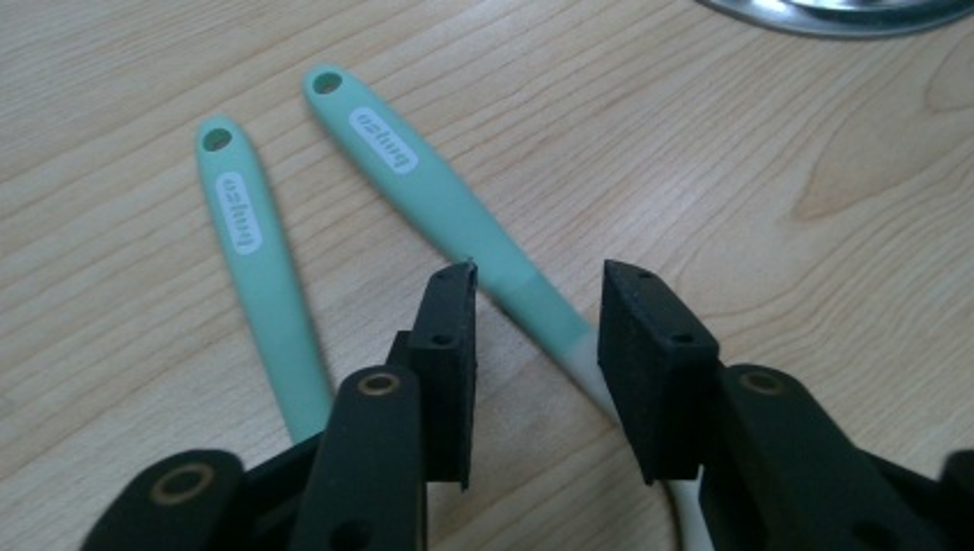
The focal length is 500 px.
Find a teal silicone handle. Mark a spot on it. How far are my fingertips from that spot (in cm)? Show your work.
Where the fingertips would meet: pixel (530, 308), depth ≈ 11.4 cm
Teal silicone handle: pixel (230, 175), depth ≈ 12.7 cm
Forward = object depth − fingertip depth = 12.7 − 11.4 = 1.3 cm
Right of the fingertips ≈ -7.5 cm
Down from the fingertips ≈ -3.3 cm
Distance = √(forward² + right² + down²) = √(1.3² + (-7.5)² + (-3.3)²) = 8.3 cm
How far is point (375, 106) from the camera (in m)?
0.133
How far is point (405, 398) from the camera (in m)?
0.064
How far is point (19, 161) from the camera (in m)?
0.137
